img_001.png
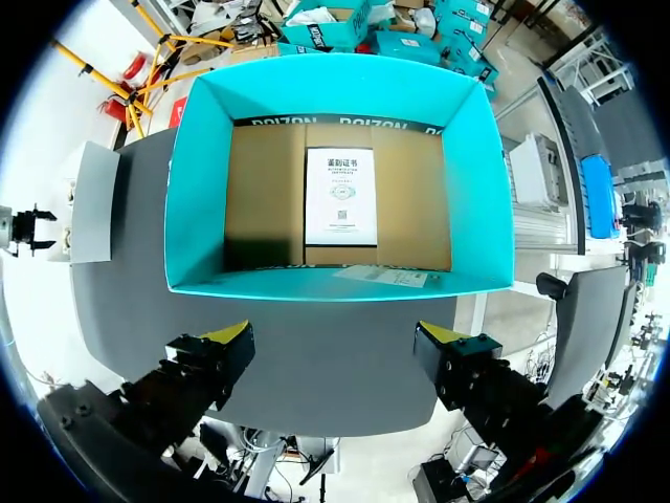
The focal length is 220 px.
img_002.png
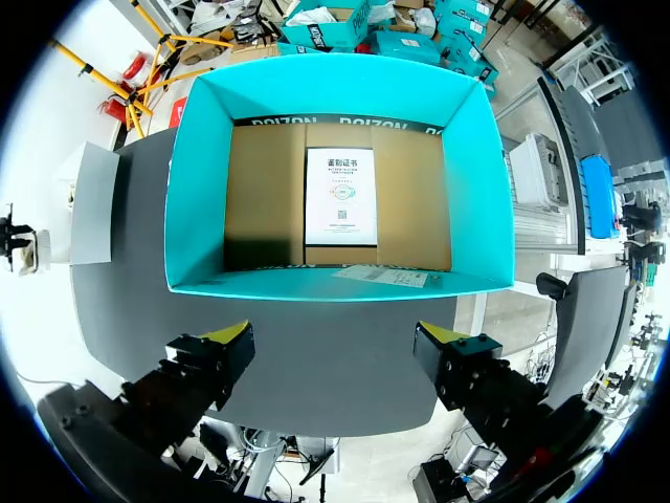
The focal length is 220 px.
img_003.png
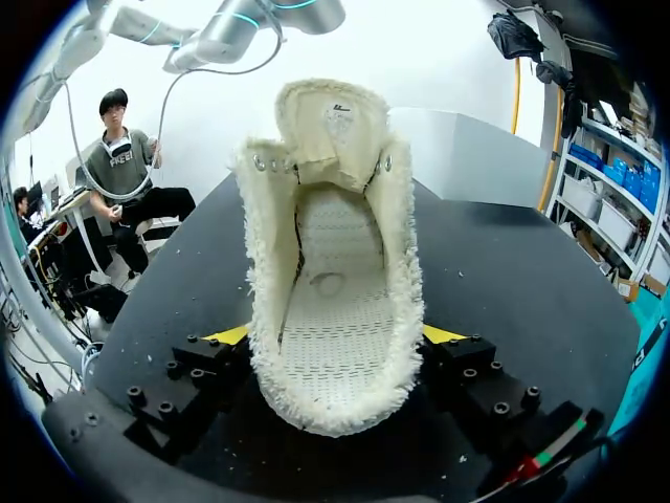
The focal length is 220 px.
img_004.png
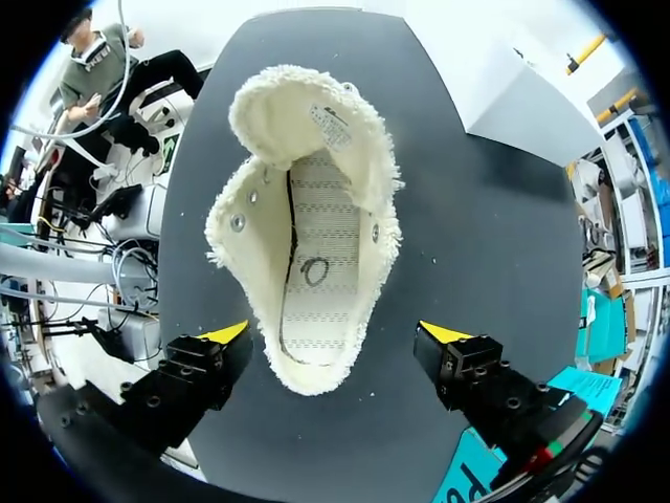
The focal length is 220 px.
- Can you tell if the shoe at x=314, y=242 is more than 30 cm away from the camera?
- nope
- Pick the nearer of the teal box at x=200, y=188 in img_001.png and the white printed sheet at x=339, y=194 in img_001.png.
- the teal box
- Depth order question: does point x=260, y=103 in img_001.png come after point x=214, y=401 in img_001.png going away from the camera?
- yep
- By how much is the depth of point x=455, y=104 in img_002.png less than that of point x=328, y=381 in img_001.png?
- 9.7 cm
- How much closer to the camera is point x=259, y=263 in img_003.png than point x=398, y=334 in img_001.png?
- 26.2 cm
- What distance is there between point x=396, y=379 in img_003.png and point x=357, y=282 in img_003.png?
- 8.8 cm
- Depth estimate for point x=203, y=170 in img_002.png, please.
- 26.0 cm
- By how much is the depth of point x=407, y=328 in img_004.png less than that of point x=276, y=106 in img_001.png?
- 9.6 cm
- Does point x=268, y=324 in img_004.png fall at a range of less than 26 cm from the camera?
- yep
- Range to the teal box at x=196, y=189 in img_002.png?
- 24.6 cm
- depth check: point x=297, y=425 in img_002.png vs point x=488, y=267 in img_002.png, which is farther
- point x=297, y=425 in img_002.png
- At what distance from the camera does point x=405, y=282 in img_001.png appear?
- 24.6 cm
